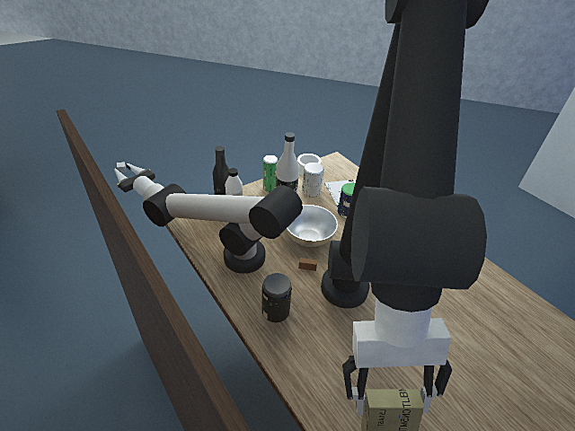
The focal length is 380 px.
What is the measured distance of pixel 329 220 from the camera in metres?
1.269

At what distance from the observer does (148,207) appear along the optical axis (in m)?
1.162

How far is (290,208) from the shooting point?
0.947m

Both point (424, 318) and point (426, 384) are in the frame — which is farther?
point (426, 384)

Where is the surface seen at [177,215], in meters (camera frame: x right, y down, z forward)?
(-0.328, -0.001, 1.137)

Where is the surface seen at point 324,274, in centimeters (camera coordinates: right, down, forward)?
(10.8, 17.0, 110.5)

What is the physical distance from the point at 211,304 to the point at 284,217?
3.368 ft

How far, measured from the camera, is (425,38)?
44.5 cm

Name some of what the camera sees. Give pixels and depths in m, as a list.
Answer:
- jar (276,297): 0.942 m
- box (393,409): 0.537 m
- can (313,180): 1.368 m

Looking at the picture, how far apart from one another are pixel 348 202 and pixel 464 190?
1631mm

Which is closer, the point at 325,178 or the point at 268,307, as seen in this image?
the point at 268,307

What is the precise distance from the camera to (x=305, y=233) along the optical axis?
1.270 meters

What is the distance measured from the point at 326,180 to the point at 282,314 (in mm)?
669

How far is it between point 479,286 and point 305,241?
537mm

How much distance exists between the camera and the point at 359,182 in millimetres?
780

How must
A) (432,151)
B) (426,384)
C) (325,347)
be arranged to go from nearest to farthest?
(432,151)
(426,384)
(325,347)

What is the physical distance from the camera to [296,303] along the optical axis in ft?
3.500

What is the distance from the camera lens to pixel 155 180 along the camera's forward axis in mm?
2488
